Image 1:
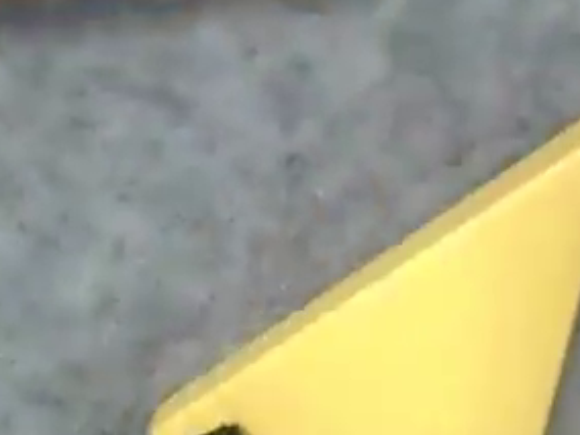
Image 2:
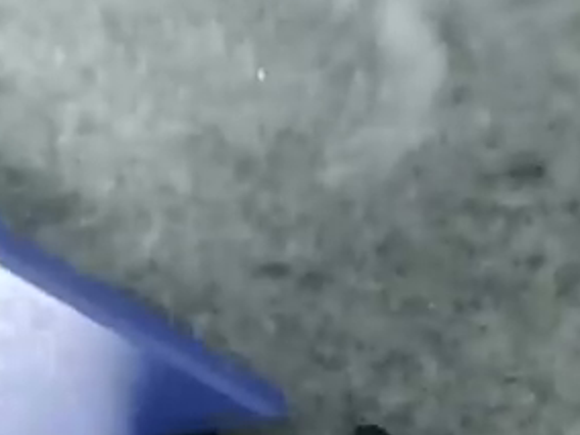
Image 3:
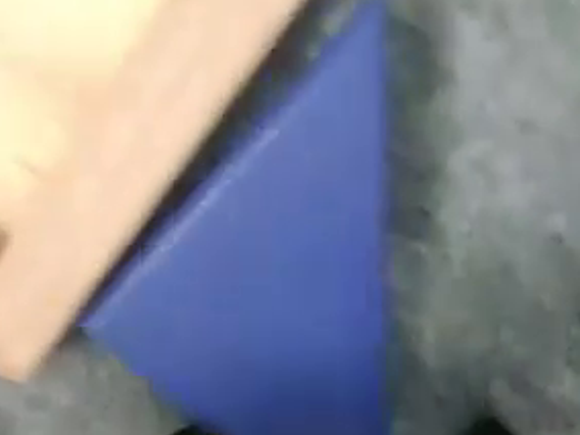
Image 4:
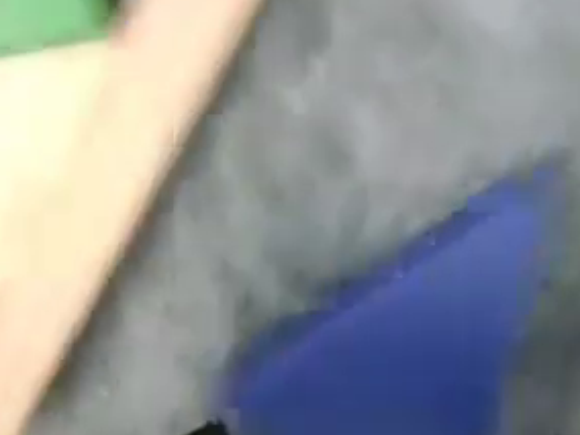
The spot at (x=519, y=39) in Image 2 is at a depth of 11.0 cm.
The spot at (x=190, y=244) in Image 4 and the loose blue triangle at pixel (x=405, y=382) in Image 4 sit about 3.2 cm from each other.
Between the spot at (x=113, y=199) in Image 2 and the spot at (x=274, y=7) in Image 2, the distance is 3.0 cm.
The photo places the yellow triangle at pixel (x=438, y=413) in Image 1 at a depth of 10.7 cm.
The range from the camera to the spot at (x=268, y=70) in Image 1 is 10.6 cm.
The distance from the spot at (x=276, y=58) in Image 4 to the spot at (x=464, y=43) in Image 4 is 2.1 cm.
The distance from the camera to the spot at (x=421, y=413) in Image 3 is 11.6 cm.
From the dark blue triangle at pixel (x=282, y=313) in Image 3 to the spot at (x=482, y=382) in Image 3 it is 3.0 cm.
